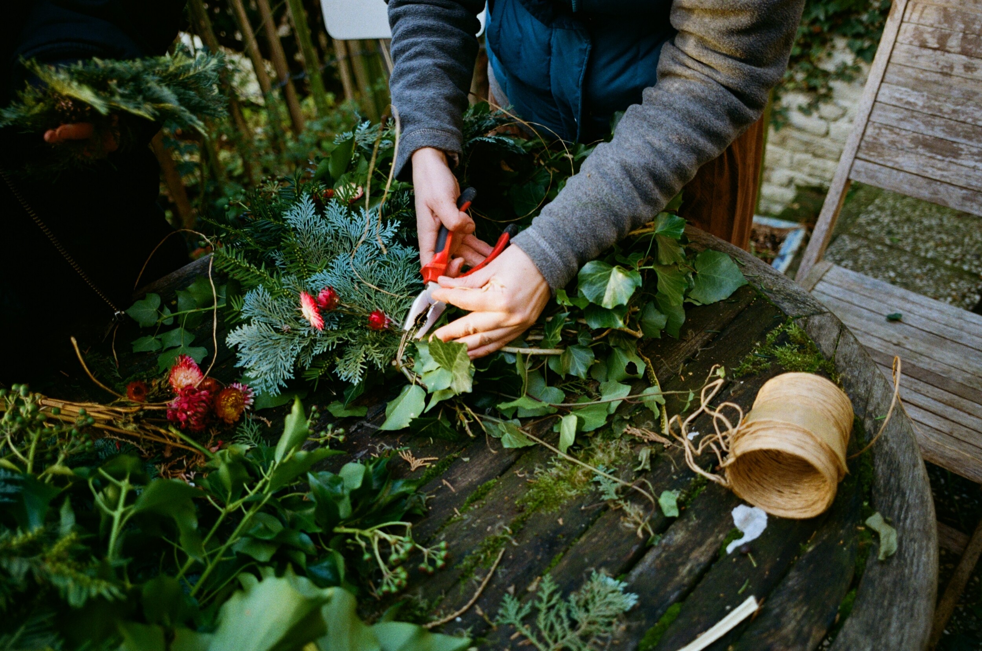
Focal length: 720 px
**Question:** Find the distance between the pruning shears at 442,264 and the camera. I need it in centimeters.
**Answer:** 75.9 centimeters.

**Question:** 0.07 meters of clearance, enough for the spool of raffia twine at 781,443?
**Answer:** Nope.

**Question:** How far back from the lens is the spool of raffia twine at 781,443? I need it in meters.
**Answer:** 0.579 meters.

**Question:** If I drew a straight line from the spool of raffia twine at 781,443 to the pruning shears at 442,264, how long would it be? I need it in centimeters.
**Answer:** 37.4 centimeters.

